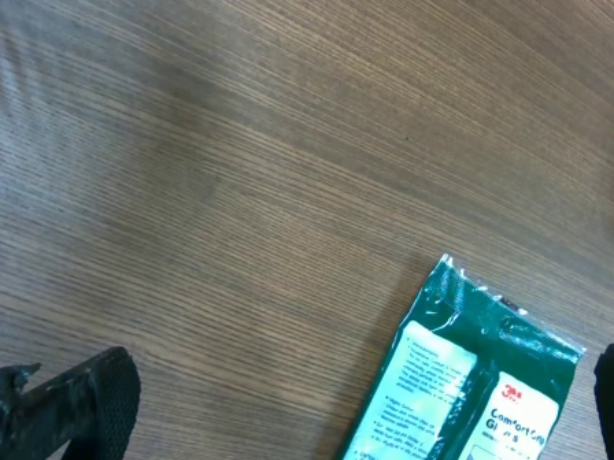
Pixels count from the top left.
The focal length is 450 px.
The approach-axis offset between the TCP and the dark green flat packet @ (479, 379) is 132 mm.
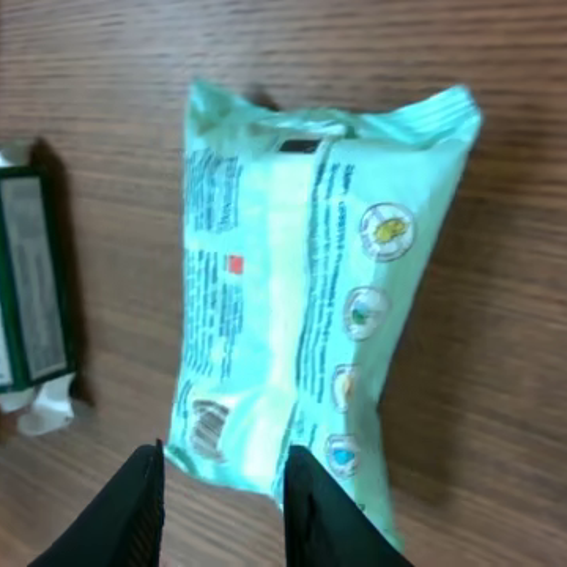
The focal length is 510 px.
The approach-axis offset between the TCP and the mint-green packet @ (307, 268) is 44 mm.
